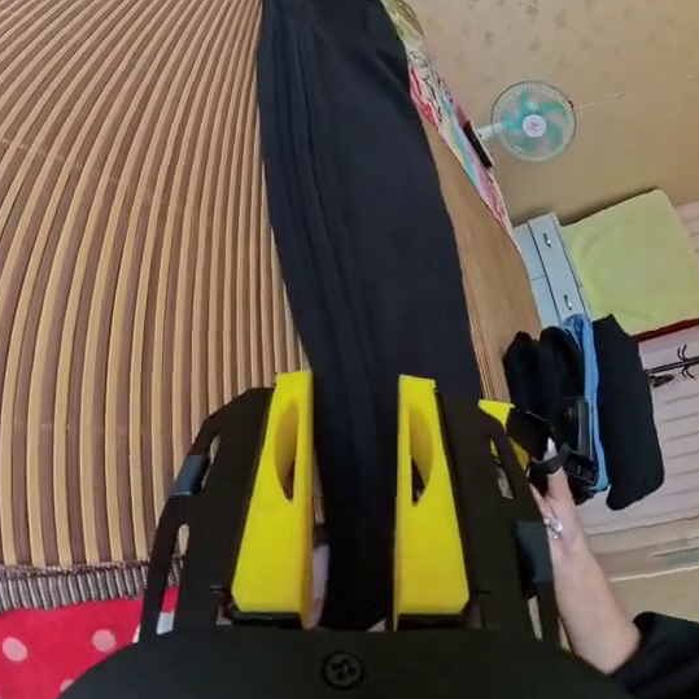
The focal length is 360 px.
### How much distance separates the camera from the surface at x=629, y=249? Tell me briefly.
1.93 m from the camera.

### The surface at x=691, y=433 is how far from the camera? Tell me briefly.
Around 1.81 m.

### How far away from the viewer does the surface at x=585, y=225 sit? Tell me briefly.
Depth: 2.12 m.

### Estimate, in the real 3D scene, the distance from the surface at x=585, y=225 to the surface at x=691, y=433. Tell me briefly.
Close to 1.62 m.

### Tell me how far into the scene the surface at x=611, y=405 sits, measured from the camera. Tell me briefly.
0.59 m, roughly.

